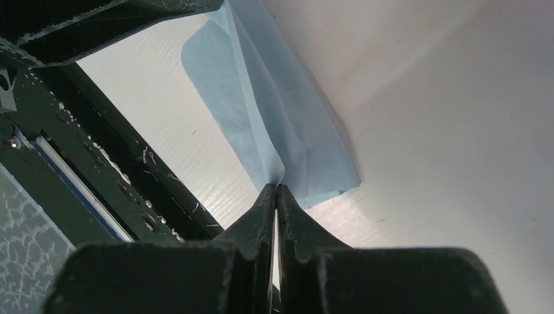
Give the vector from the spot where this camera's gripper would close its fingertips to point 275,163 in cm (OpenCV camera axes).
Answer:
(-0.1, -1.4, 1.1)

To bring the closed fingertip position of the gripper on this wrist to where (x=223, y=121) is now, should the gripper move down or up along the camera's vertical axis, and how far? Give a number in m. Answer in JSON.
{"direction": "up", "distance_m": 0.041}

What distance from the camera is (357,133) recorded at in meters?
0.16

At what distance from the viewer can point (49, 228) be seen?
0.945 ft

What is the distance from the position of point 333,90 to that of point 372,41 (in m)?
0.03

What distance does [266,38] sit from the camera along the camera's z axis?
0.16 metres

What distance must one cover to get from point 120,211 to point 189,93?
0.13m

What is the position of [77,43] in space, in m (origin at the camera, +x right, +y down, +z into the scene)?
(-0.083, -0.047, 0.114)

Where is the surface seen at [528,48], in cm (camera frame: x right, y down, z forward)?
(11.4, -5.0, 12.7)

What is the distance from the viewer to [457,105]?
14.3 centimetres

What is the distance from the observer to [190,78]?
0.19 m

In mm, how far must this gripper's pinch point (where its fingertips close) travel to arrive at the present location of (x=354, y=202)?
57

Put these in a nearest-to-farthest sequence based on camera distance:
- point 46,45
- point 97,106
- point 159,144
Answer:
point 46,45 < point 159,144 < point 97,106

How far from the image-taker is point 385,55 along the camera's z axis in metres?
0.15

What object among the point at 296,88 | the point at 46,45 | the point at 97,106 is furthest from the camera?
the point at 97,106

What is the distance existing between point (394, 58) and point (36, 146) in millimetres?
308

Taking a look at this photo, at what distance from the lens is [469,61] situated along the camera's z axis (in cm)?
13.6

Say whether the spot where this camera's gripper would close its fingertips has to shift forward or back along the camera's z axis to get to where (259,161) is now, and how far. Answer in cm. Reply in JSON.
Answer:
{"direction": "forward", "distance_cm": 4.1}

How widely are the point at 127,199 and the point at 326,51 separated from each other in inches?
7.95

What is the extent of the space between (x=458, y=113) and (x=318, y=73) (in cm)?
7.7

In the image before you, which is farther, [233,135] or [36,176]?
[36,176]

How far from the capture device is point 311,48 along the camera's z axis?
158 millimetres

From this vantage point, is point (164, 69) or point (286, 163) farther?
point (164, 69)

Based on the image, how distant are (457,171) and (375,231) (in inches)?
2.34

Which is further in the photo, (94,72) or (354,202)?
(94,72)

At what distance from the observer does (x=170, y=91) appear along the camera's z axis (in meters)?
0.20

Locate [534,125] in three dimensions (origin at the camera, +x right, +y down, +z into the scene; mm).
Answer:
(124, -15, 135)
